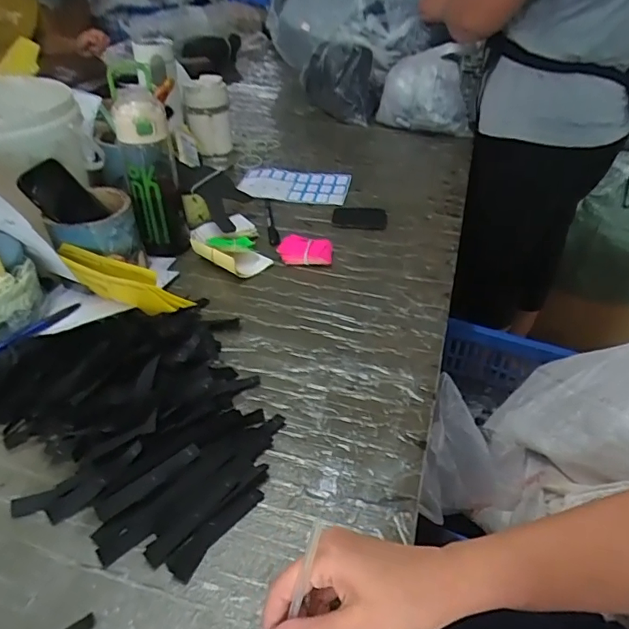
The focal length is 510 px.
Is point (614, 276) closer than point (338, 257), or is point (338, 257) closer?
point (338, 257)

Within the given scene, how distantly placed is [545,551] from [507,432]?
0.42 metres

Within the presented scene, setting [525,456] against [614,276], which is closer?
[525,456]

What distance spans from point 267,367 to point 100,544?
9.18 inches

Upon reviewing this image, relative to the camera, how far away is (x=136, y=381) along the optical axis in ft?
1.60

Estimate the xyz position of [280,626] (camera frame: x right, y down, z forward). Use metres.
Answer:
(-0.021, 0.193, 0.312)

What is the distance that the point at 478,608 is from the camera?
0.31m

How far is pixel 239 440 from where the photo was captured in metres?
0.47

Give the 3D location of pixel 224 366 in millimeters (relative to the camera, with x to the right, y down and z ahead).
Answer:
(-100, 57, 558)

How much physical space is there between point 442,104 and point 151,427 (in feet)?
2.98

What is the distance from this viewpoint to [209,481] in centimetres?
43.0

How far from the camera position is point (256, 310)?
2.097 ft

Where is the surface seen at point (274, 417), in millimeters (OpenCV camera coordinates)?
(-40, 102, 502)

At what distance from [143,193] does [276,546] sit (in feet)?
1.56

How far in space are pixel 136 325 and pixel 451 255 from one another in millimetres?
446

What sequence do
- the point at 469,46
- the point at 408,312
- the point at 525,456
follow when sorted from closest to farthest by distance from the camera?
1. the point at 408,312
2. the point at 525,456
3. the point at 469,46

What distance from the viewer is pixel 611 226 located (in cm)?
139.4

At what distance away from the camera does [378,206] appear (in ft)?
2.79

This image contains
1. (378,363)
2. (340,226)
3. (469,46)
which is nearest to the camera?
(378,363)

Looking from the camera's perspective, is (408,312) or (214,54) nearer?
(408,312)

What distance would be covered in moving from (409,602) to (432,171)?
2.729 feet

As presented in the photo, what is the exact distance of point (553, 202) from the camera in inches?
48.45

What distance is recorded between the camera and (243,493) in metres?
0.43
